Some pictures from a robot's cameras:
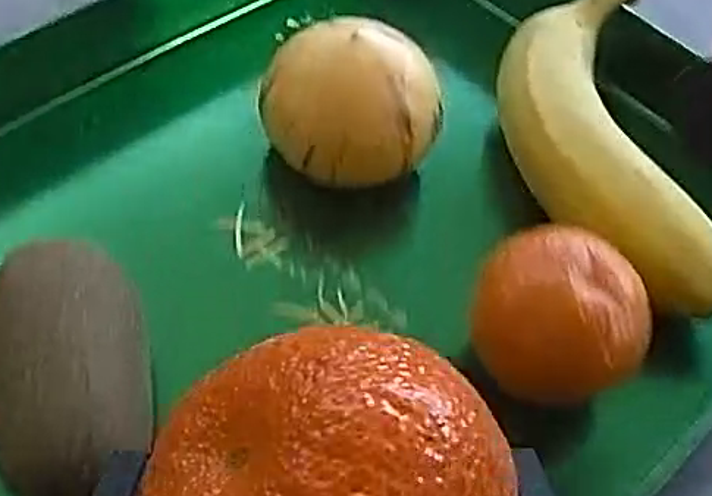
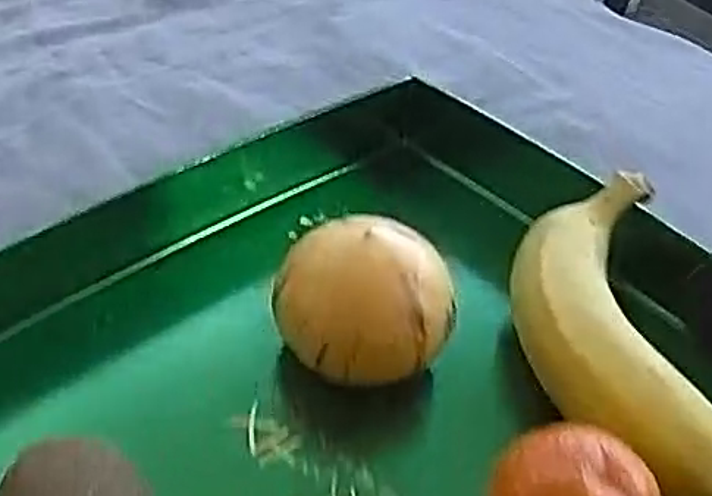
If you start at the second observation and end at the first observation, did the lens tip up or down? down
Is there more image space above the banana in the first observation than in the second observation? no
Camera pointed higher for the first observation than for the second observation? no
